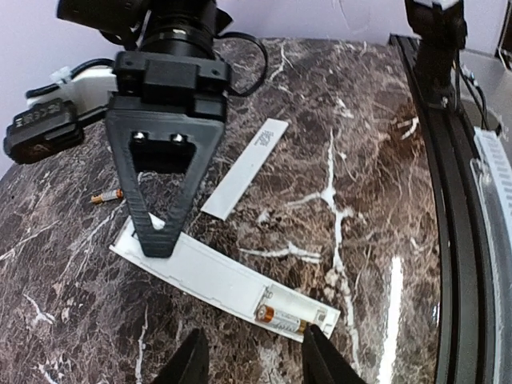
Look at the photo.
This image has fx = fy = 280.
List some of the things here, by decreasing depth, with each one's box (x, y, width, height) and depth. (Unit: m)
white plastic strip: [202, 119, 87, 101]; 0.280 m
copper battery: [256, 305, 52, 29]; 0.153 m
white plastic strip: [110, 218, 230, 124]; 0.146 m
white plastic strip: [50, 66, 28, 34]; 0.129 m

